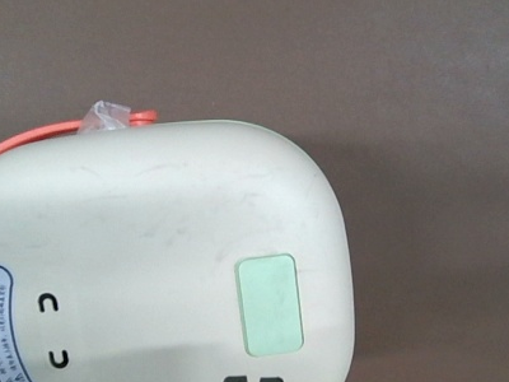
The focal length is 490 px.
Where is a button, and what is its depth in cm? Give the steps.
Pixel: (269, 304)
Edges: (263, 255), (276, 354)
Size in the image = √((276 − 263)² + (354 − 255)²) = 100 px
Real size ≈ 4.5 cm
Distance from the camera = focal length × real size ÷ size in the image = 490 × 4.5 ÷ 100 = 22.1 cm
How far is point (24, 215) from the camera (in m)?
0.201
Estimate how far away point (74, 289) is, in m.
0.205
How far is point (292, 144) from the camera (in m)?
0.224
